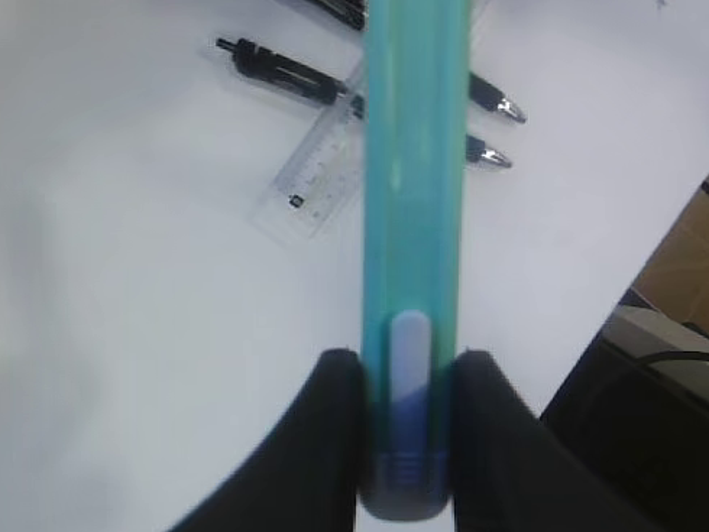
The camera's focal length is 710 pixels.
Operator: How far does the spot at column 502, row 0 lie from the point of view of this shot?
A) 3.6 inches
B) 1.9 inches
C) 6.9 inches
D) 13.4 inches
Robot: D
Operator: Compare the depth of the spot at column 657, row 75 and the spot at column 387, row 392; which is closer to the camera?
A) the spot at column 387, row 392
B) the spot at column 657, row 75
Robot: A
Operator: Along the viewing direction, how far away is the spot at column 295, row 208?
A) 18.1 inches
B) 12.8 inches
C) 25.7 inches
D) 9.1 inches
Robot: B
Operator: Check: the spot at column 57, row 158 nearer than 20 inches to camera?
A) No
B) Yes
Robot: B
Operator: Let me know the depth of the spot at column 162, row 524.
A) 8.0 inches
B) 12.4 inches
C) 19.2 inches
D) 5.2 inches
Robot: B
Operator: Find the depth of the spot at column 87, row 404.
A) 12.4 inches
B) 7.4 inches
C) 4.4 inches
Robot: A
